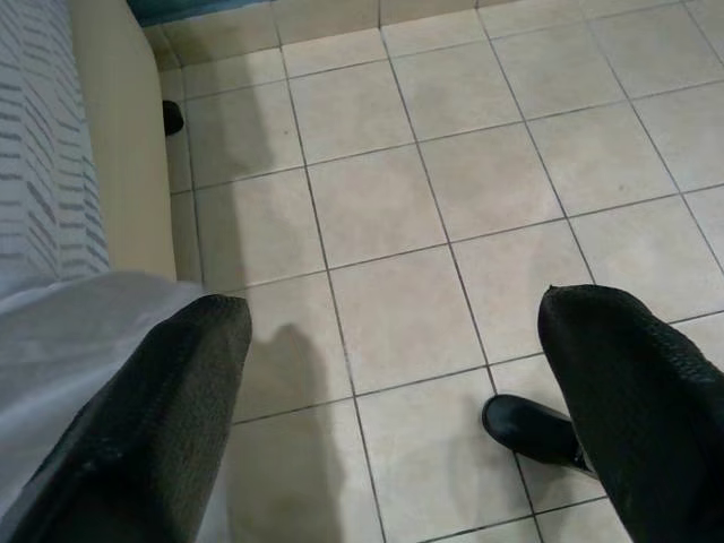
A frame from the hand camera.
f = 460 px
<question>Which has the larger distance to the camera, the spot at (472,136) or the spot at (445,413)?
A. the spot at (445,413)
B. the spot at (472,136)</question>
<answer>B.</answer>
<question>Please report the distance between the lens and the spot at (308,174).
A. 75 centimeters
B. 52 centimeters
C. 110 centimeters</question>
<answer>A.</answer>
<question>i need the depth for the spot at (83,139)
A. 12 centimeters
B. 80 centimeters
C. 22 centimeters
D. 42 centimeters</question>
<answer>D.</answer>
